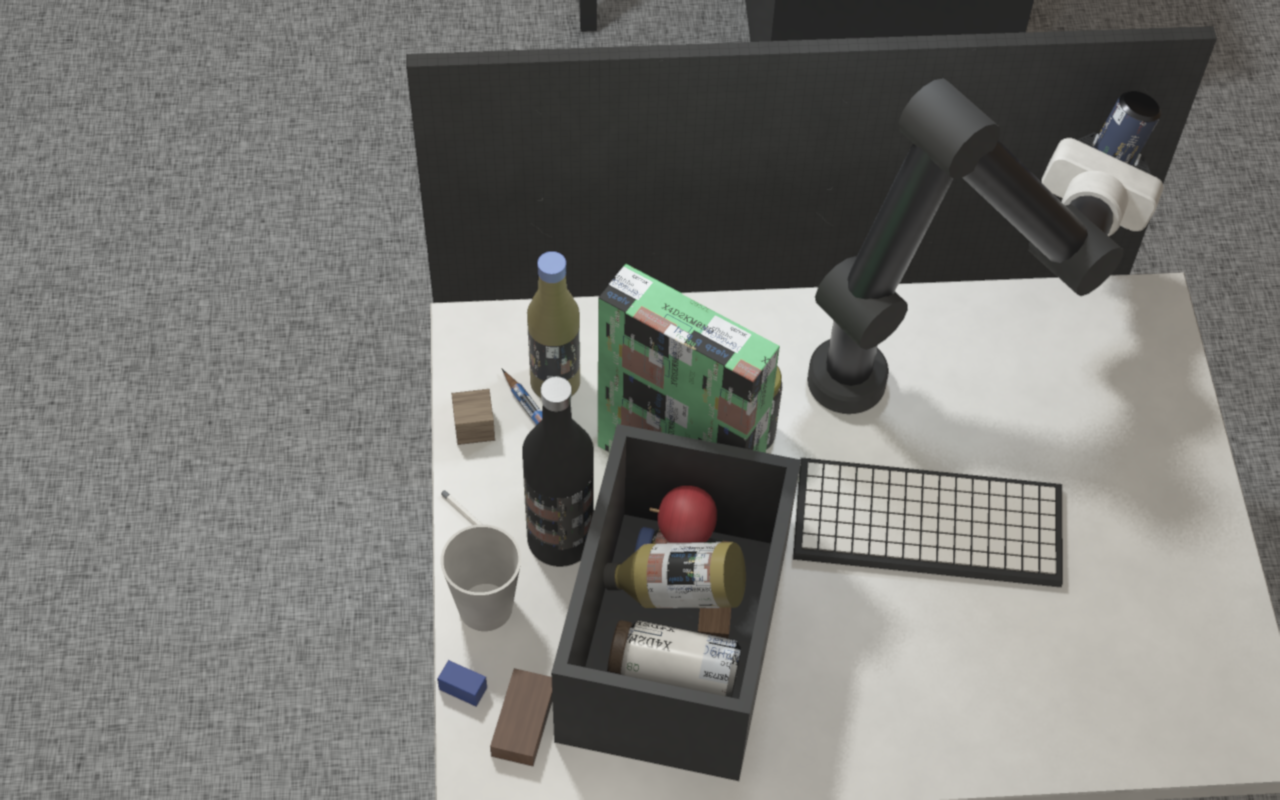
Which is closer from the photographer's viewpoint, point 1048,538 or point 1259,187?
point 1048,538

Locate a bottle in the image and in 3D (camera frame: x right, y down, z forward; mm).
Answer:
(558, 480), at (-85, 84, 2091)

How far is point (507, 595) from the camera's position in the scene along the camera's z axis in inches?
84.07

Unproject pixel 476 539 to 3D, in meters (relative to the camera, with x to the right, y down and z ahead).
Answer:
(-0.176, 0.150, 2.164)

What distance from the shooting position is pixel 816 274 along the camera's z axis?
8.879 ft

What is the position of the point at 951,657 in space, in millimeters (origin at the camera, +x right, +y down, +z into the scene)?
(340, 281, 2194)

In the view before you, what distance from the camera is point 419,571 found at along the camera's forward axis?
9.969 ft

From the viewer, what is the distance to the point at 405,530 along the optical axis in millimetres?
3077

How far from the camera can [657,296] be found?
2.09 m

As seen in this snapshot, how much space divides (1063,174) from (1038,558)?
17.91 inches

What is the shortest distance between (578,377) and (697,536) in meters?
0.30

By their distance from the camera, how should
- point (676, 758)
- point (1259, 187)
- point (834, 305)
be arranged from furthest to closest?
point (1259, 187) → point (834, 305) → point (676, 758)

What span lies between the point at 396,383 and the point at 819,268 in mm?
838

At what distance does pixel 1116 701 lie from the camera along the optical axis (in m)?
2.17

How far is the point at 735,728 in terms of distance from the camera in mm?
2003

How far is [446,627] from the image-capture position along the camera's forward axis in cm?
220.3

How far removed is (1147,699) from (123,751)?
4.838 feet

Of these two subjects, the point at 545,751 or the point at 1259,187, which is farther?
the point at 1259,187
